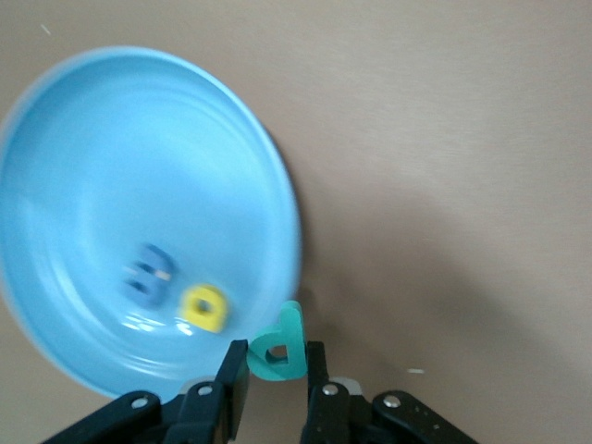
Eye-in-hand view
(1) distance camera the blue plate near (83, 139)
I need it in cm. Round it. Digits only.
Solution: 22
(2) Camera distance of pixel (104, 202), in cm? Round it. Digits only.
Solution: 22
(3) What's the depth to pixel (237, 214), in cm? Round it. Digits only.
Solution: 20
